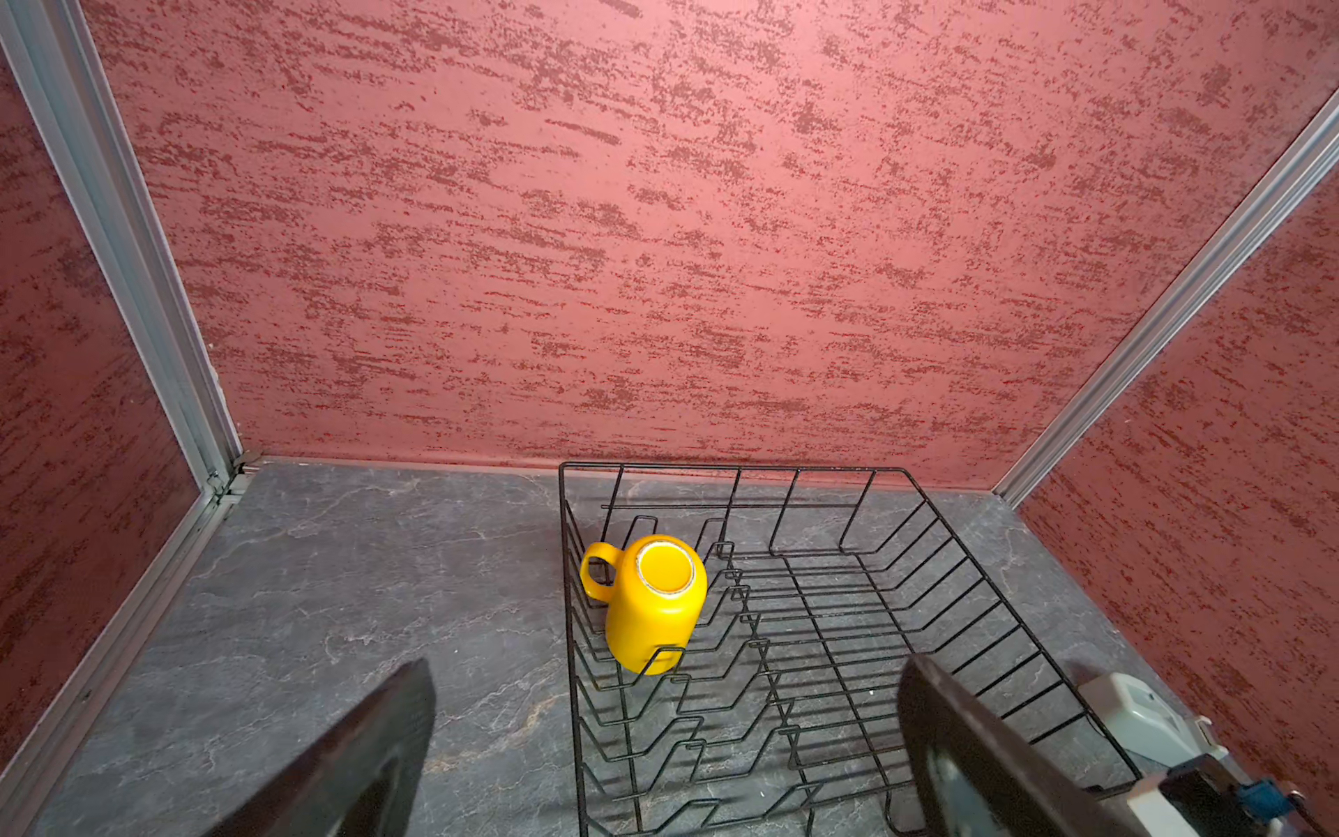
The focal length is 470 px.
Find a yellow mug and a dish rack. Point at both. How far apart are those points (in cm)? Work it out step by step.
Yellow mug: at (653, 597), depth ≈ 38.0 cm
Dish rack: at (662, 734), depth ≈ 39.1 cm
Difference in the image plane ≈ 11.1 cm
Depth difference = 39.1 - 38.0 = 1.1 cm
Total distance = sqrt(difference in the image plane^2 + depth difference^2) = sqrt(11.1^2 + 1.1^2) = 11.2 cm
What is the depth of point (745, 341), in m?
0.58
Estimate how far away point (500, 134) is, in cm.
40.6
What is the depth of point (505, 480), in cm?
59.4
